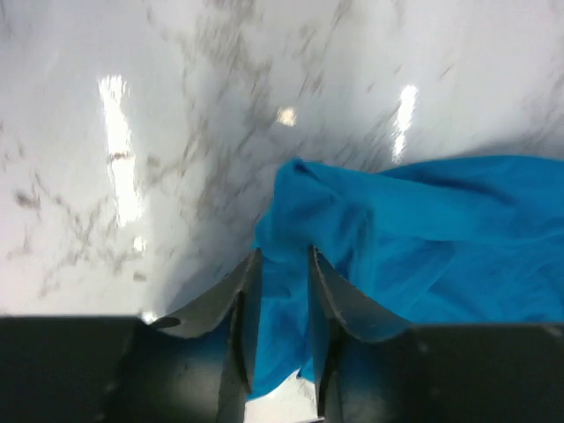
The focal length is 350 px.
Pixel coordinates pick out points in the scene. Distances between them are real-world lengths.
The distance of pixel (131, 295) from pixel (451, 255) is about 26.4 centimetres.
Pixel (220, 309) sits 8.4 centimetres from the camera.
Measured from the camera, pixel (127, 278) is 25.4 centimetres away.
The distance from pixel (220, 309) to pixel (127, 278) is 20.0 centimetres.
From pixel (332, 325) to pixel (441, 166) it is 22.8 centimetres.
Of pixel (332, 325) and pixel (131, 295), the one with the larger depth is pixel (131, 295).
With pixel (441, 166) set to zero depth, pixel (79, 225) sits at -4.4 centimetres.
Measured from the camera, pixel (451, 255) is 29.7 centimetres away.
